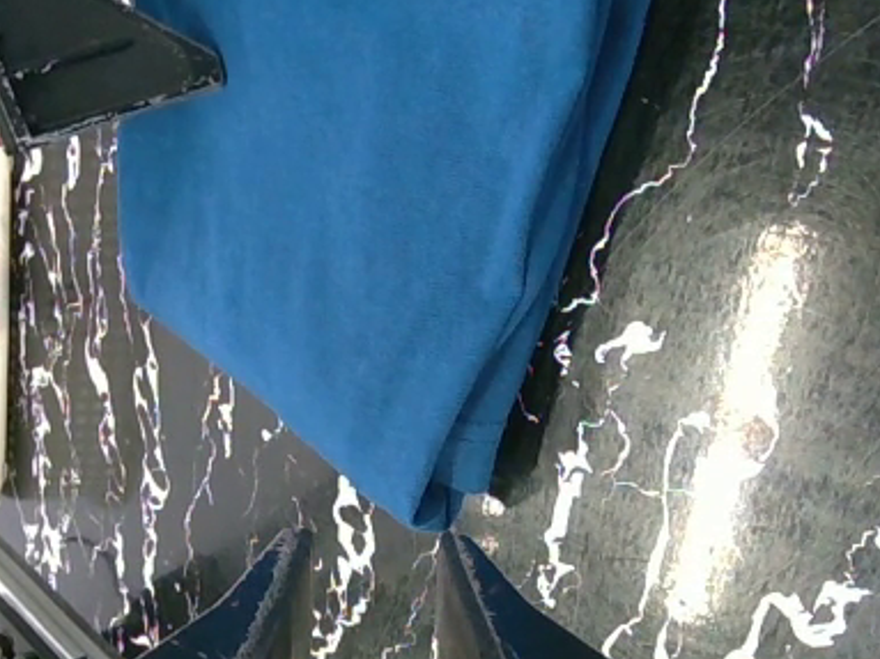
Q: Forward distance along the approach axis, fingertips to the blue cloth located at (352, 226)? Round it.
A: 16 cm.
